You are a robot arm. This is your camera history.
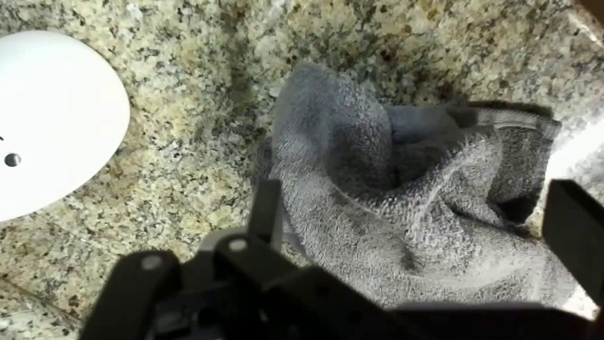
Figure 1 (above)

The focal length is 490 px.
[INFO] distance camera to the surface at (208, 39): 37.7 centimetres
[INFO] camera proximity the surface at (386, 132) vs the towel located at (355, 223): the surface at (386, 132)
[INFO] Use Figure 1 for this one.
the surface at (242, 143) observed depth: 42.9 centimetres
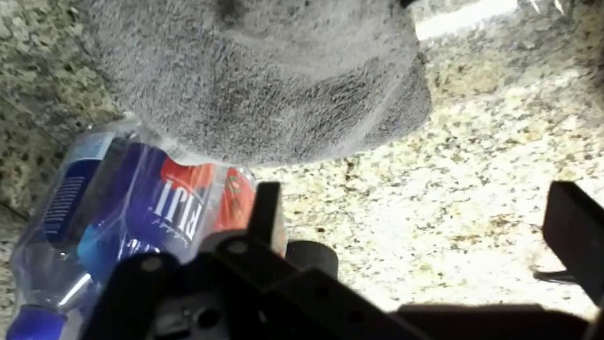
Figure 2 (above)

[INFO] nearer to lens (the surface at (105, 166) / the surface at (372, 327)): the surface at (372, 327)
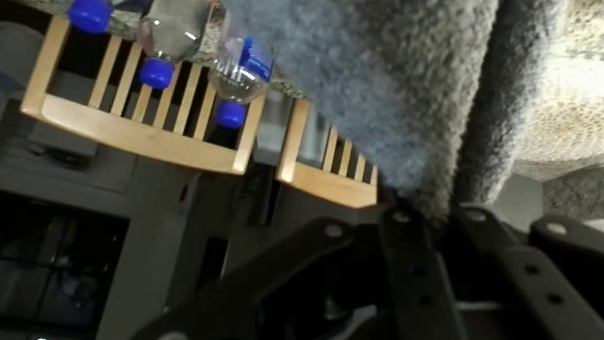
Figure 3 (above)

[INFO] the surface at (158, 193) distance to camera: 396.5 centimetres
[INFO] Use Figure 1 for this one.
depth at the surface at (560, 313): 9.5 centimetres
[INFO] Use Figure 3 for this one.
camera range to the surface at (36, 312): 367.5 centimetres
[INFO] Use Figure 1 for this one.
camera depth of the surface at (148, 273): 10.6 centimetres
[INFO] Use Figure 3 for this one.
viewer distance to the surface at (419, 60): 11.2 centimetres
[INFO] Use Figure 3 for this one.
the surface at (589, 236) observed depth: 11.6 centimetres
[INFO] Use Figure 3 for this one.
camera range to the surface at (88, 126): 102.3 centimetres
